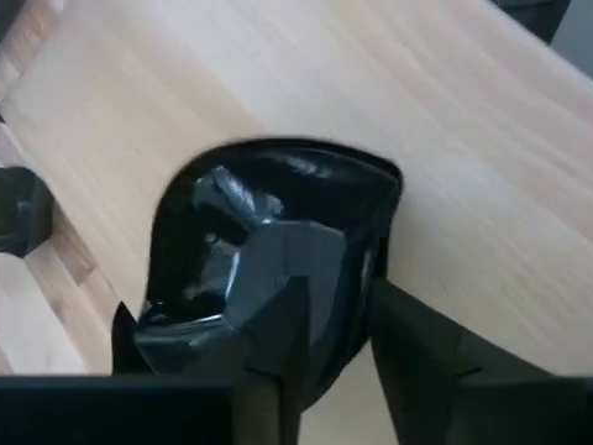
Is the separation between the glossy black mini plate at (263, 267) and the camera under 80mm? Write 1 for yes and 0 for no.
0
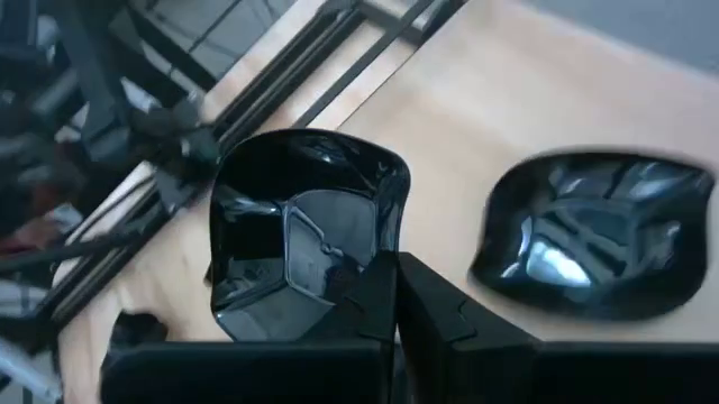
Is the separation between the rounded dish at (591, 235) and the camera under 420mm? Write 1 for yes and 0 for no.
1
